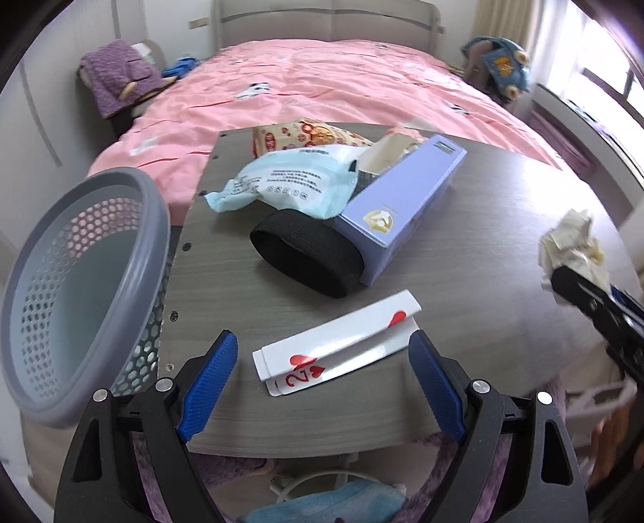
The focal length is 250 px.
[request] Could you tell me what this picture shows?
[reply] A robot gripper with blue pads faces a grey table holding packets, a box and playing cards, with a plastic basket beside it and a pink-covered bed behind.
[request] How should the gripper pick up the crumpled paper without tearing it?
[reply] Pinch it gently.
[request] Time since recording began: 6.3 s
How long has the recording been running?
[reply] The recording has been running for 6.3 seconds.
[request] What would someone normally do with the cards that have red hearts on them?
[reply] Play card games.
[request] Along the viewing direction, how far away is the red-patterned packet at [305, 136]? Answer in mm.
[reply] 193 mm
